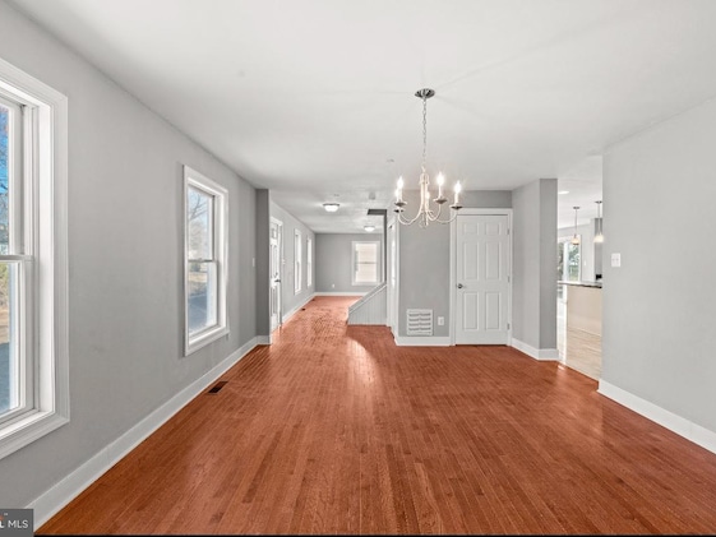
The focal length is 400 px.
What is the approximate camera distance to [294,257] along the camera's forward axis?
986 cm

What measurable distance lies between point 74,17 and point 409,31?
1550mm

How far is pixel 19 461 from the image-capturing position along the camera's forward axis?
1.78m

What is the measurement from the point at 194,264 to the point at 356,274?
1041 cm

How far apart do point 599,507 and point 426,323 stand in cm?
404

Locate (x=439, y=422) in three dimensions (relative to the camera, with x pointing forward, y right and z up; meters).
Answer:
(3.12, 0.63, -1.20)

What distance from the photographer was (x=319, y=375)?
4418 mm

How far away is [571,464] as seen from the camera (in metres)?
2.47

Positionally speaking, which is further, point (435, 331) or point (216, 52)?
point (435, 331)

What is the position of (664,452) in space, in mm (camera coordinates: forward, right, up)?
(2664, 2013, -1209)

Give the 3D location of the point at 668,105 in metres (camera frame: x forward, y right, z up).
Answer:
(2.85, 2.18, 1.15)

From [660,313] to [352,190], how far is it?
4083 millimetres

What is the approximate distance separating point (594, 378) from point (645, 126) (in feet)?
8.56

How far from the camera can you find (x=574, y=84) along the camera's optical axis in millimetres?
2527

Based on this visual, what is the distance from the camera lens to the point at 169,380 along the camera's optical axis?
325 centimetres

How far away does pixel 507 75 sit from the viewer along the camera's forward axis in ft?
7.89

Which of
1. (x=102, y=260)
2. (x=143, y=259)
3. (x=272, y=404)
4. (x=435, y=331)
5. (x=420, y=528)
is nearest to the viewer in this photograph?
(x=420, y=528)

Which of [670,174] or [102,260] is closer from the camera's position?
[102,260]

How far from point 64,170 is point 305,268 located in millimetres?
9999

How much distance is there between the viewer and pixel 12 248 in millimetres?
1869

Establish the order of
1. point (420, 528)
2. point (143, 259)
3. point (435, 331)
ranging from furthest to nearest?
point (435, 331) → point (143, 259) → point (420, 528)

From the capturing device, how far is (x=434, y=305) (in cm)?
605

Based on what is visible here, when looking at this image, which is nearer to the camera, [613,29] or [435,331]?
[613,29]
